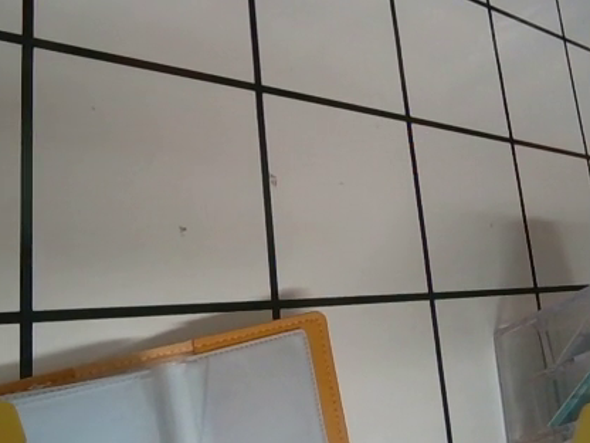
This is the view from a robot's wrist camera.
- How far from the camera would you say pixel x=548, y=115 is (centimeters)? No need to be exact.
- 41 cm
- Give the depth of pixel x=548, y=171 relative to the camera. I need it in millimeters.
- 396 mm
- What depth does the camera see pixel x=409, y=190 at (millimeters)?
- 306 mm
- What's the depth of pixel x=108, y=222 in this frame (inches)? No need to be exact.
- 8 in
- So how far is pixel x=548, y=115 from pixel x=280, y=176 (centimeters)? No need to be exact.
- 25 cm
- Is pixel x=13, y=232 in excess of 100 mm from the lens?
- yes
